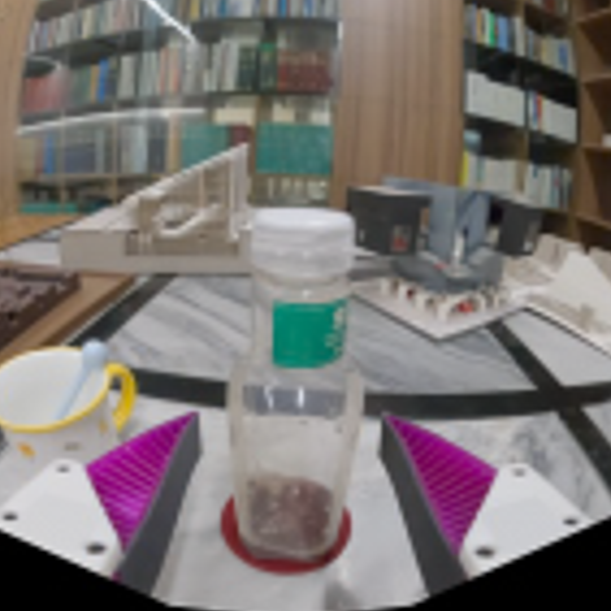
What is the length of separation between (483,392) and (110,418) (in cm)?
37.6

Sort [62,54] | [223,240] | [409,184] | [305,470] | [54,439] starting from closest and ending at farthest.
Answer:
[305,470] < [54,439] < [409,184] < [223,240] < [62,54]

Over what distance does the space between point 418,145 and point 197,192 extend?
5.244 feet

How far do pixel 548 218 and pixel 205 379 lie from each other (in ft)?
9.05

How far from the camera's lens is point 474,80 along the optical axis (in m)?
1.78

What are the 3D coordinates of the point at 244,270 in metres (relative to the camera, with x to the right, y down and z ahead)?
(-0.116, -0.066, 0.721)

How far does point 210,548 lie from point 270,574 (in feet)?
0.14

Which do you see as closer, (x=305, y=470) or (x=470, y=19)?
(x=305, y=470)

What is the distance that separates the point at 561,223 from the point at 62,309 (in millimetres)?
2837

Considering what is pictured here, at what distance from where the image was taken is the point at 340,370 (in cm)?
15.1

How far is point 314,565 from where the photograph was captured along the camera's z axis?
0.20m

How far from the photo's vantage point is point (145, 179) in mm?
2095

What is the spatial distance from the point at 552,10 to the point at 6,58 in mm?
4109

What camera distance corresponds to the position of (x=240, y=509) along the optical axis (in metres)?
0.18

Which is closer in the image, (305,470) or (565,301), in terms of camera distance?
(305,470)

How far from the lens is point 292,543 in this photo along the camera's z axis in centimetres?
18.0

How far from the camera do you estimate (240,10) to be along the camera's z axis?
1682 mm

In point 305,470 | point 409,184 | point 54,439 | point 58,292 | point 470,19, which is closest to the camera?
point 305,470

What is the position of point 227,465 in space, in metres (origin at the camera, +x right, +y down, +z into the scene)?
(-0.061, 0.130, 0.282)

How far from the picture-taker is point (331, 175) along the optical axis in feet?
6.71

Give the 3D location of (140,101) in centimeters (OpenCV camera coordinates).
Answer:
(-100.2, -122.8, 190.9)

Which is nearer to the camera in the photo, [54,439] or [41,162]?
[54,439]

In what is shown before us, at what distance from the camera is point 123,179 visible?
6.904ft
